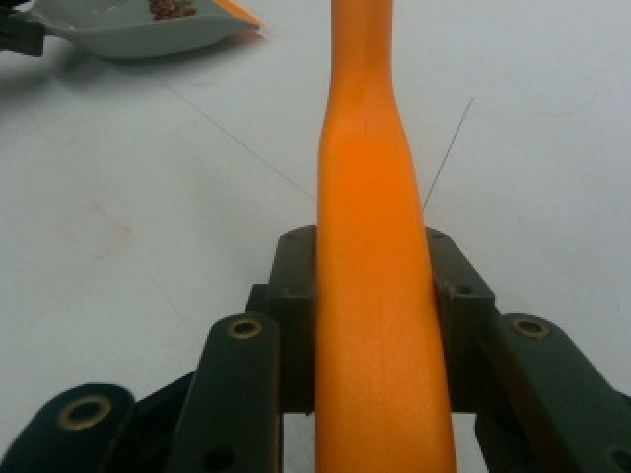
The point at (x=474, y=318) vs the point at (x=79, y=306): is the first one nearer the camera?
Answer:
yes
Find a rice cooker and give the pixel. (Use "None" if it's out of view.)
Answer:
None
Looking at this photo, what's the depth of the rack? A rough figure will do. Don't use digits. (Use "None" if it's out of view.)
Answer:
None
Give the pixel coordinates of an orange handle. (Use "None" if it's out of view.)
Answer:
(x=375, y=296)
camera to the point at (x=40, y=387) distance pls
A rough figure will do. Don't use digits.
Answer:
nineteen centimetres
